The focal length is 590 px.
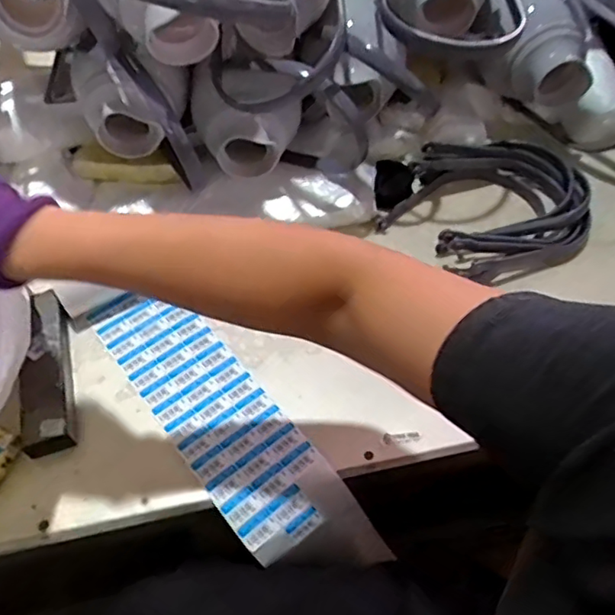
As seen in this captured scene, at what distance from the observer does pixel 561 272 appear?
0.736 m

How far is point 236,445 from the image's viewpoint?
0.597 metres

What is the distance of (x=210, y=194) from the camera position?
2.528 feet

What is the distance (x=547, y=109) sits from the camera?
823 millimetres

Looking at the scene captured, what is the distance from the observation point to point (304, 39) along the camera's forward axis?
740mm

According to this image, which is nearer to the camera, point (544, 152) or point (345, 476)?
point (345, 476)

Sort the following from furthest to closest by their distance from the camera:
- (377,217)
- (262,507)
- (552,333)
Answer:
(377,217)
(262,507)
(552,333)

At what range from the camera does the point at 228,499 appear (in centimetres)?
56.7

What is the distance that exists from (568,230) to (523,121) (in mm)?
227

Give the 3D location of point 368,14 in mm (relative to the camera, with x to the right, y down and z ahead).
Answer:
(81, -387, 775)

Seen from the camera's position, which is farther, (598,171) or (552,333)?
(598,171)

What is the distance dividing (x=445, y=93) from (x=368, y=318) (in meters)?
0.605

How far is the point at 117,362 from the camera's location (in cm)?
66.6

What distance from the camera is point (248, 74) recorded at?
678 mm

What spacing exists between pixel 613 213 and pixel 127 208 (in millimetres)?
623

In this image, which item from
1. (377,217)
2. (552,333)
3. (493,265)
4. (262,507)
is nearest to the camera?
(552,333)

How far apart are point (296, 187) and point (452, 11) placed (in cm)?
27.3

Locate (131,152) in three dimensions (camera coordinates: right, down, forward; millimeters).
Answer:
(-227, -201, 759)

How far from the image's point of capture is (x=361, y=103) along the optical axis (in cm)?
79.5

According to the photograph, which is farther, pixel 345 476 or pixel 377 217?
pixel 377 217

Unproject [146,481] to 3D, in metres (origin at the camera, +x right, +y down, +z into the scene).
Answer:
(-0.161, 0.175, 0.590)

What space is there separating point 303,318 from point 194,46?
0.346 m

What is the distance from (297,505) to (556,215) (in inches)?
18.46
